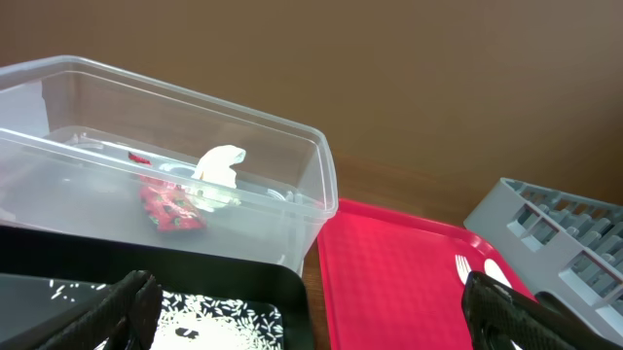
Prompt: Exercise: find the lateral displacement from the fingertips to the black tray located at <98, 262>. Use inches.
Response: 6.6 in to the left or so.

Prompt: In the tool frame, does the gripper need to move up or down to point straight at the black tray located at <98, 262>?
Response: Shift down.

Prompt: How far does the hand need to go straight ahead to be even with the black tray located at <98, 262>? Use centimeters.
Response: That'd be 11.8 cm.

